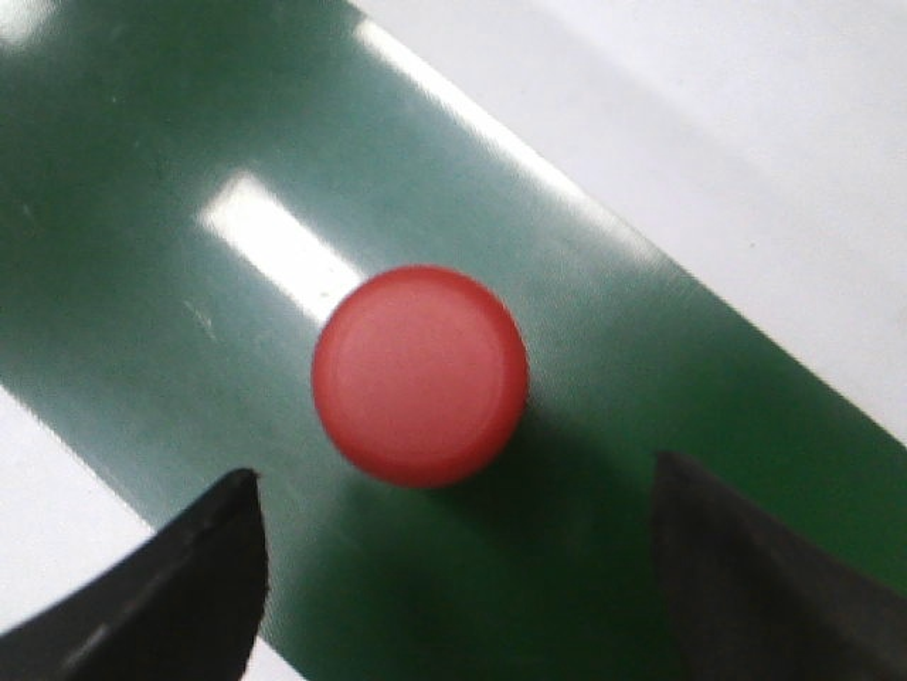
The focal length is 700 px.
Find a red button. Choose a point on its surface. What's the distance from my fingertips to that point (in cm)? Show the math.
Where the fingertips would meet: at (466, 515), depth ≈ 11.7 cm
Red button: at (420, 372), depth ≈ 11.5 cm
Forward = object depth - fingertip depth = 11.5 - 11.7 = -0.2 cm
Right of the fingertips ≈ -0.8 cm
Down from the fingertips ≈ -2.4 cm
Distance = √(forward² + right² + down²) = √((-0.2)² + (-0.8)² + (-2.4)²) = 2.5 cm
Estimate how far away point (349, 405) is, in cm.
11.5
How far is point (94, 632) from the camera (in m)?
0.070
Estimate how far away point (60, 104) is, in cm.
21.2
